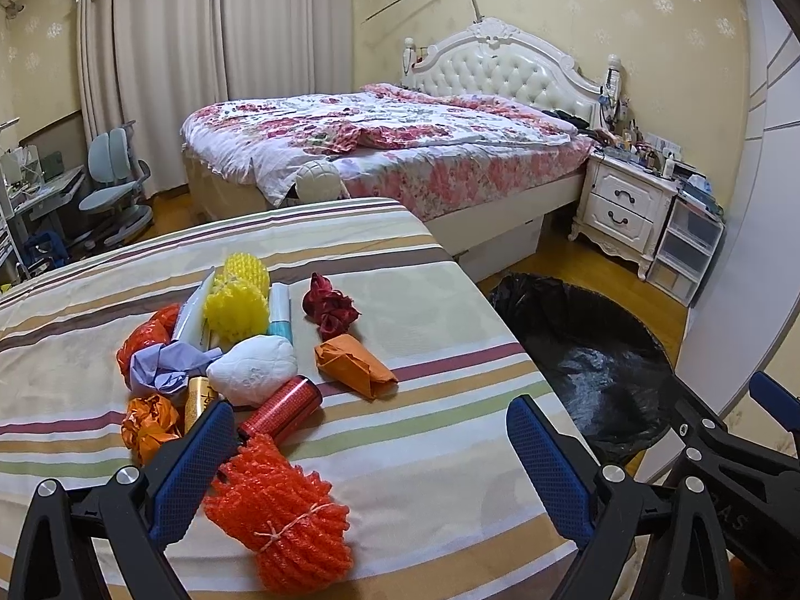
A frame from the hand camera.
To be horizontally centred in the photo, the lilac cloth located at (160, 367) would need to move right.
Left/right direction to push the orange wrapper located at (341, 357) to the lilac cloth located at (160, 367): left.
